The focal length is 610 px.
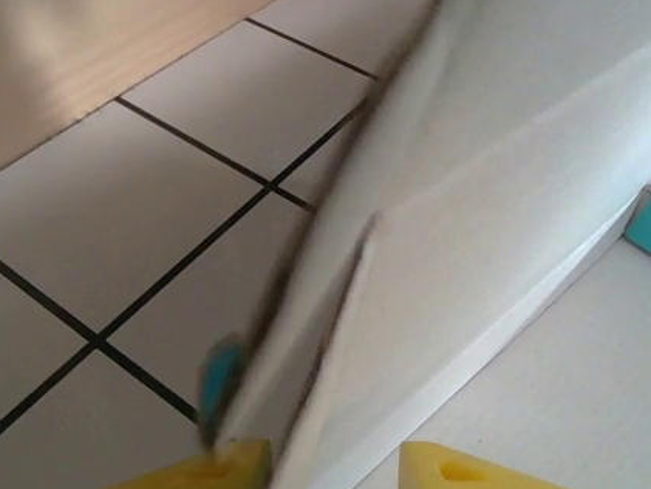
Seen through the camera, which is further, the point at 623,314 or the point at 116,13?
the point at 116,13

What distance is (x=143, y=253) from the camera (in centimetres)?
24.4

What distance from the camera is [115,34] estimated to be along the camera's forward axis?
0.284 meters

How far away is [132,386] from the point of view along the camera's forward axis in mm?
207

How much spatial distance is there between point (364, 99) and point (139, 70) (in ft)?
0.376

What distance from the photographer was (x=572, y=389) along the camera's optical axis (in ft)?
0.715

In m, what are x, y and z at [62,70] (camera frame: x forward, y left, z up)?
(0.270, 0.116, 0.077)

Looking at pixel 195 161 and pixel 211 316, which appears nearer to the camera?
pixel 211 316

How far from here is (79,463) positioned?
0.189 meters

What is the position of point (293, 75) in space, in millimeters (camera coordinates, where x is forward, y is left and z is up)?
(327, 17, 90)

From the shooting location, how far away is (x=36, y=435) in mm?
194

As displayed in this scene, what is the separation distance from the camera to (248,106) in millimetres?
308

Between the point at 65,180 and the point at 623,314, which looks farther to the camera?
the point at 65,180

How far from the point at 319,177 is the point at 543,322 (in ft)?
0.368

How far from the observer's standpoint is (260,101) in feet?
1.018

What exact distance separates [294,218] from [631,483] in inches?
6.17

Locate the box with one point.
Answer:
(300, 386)

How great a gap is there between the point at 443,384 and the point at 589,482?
5.6 cm
